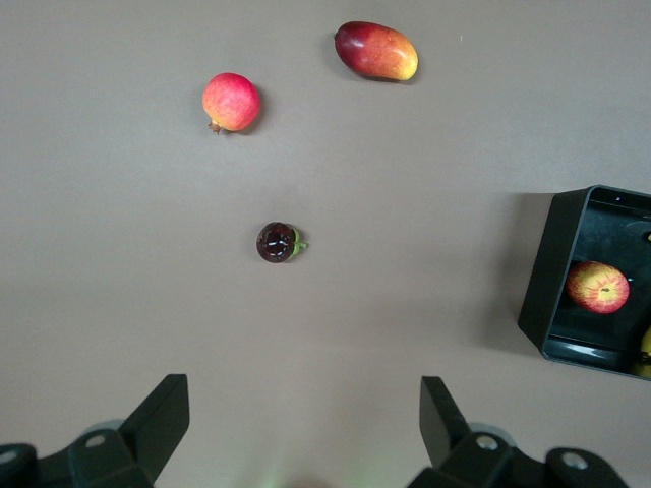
**Question:** Based on this photo, what's the distance between the surface at (235,456) and the surface at (222,246)?
**Answer:** The distance is about 14.8 inches.

**Question:** Based on this photo, what's the distance between the surface at (541,129) and the surface at (578,404)?
**Answer:** The distance is about 17.8 inches.

**Question:** Based on this photo, what's the distance between the surface at (75,445) and the surface at (209,179)?
**Answer:** The distance is about 22.0 inches.

**Question:** Camera distance of the surface at (75,445)?
**Answer:** Around 4.1 inches.

